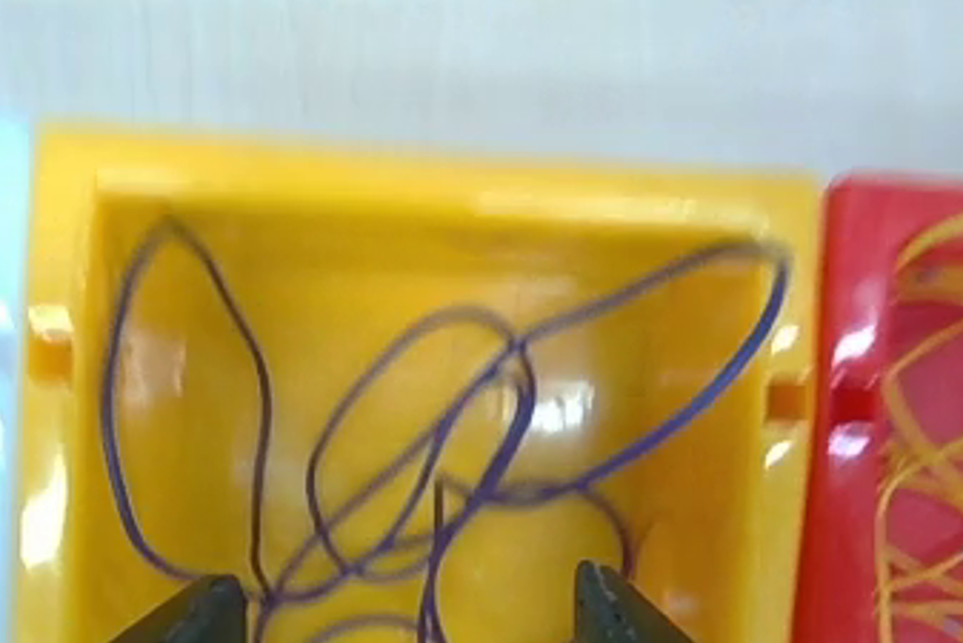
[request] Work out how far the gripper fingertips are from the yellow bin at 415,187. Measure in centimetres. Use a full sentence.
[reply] From the fingertips, the distance to the yellow bin at 415,187 comes to 6.4 centimetres.
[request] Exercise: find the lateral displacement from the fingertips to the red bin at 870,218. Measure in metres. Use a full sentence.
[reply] Measured left/right from the fingertips, the red bin at 870,218 sits 0.071 metres right.
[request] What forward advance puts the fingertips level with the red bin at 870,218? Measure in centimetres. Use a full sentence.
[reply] The forward offset of the red bin at 870,218 from the gripper's fingertips along the gripper's pointing direction is 5.8 centimetres.
